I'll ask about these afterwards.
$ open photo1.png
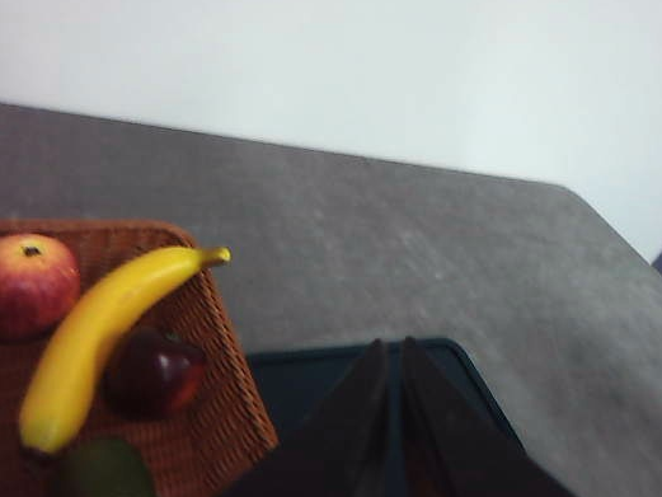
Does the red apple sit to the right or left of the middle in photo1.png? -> Left
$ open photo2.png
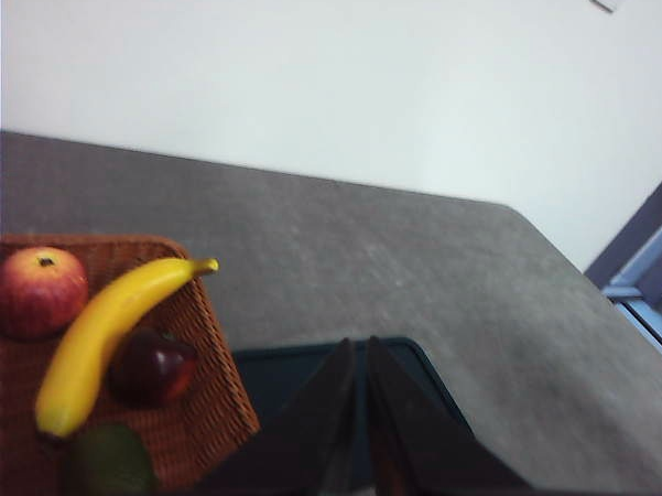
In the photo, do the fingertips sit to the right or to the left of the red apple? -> Right
